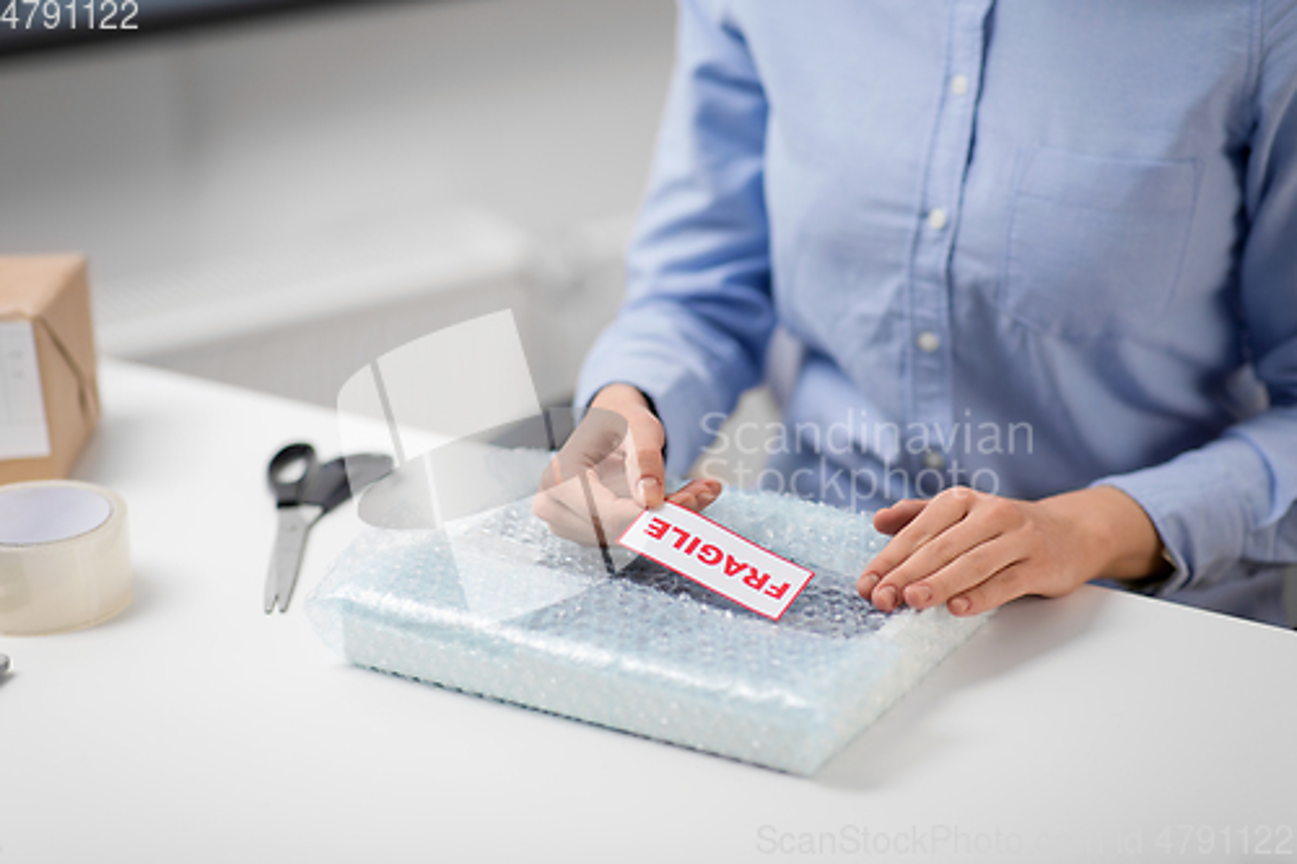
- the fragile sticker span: 101 mm
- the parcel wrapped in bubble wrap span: 344 mm
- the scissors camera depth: 1297 mm
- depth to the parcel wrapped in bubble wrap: 1061 mm
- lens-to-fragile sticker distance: 1099 mm
